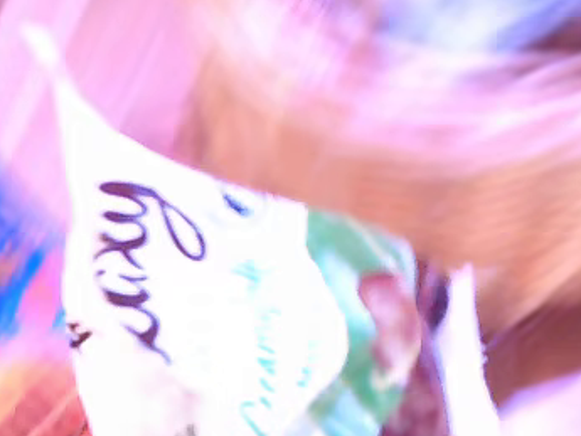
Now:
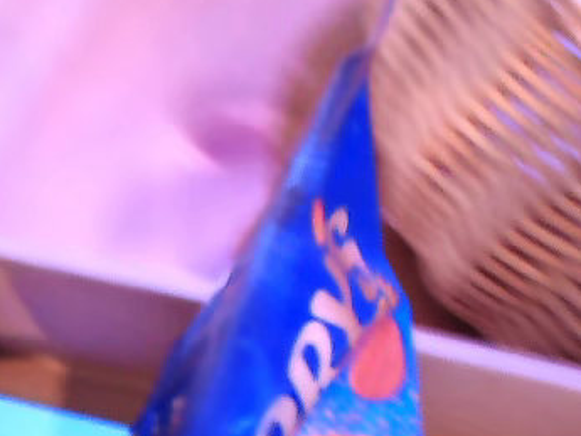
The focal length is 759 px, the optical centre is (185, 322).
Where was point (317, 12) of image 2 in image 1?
[179, 107]
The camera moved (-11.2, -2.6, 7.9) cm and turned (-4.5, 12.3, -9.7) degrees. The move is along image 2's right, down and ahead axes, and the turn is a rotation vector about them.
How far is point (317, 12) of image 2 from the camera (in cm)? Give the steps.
In image 1: (179, 107)
Lens distortion: small
Corrected for the turn = (179, 107) rotated by (4.5, -12.3, 9.7) degrees = (55, 24)
Disparity in x = 55 - 317 = -262 px
Pixels from centre = 55 - 185 = -130 px
Depth = (focal length * move right - pixels from centre * move ahead) / disparity = (759 * (-11.2) - (-130) * 7.9) / (-262) = (-8500.8 - (-1027)) / (-262) = -7473.8 / (-262) = 28.5 cm
